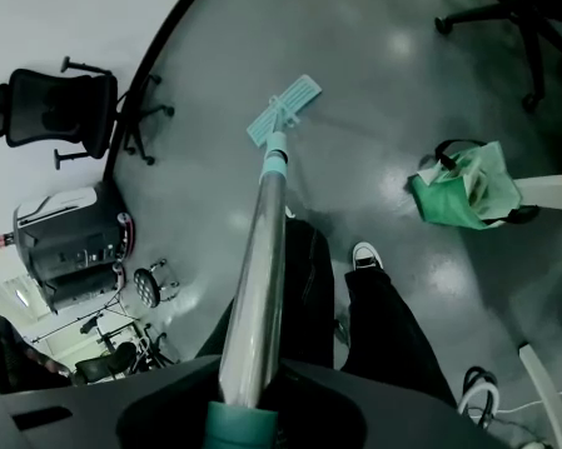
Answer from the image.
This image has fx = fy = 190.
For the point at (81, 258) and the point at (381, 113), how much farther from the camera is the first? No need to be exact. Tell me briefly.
Roughly 0.45 metres.
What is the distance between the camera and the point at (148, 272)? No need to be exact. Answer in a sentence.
It's roughly 1.17 metres from the lens.
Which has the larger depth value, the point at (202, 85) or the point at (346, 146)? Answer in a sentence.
The more distant is the point at (202, 85).
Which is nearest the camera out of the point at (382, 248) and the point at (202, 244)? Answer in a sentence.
The point at (382, 248) is closer.
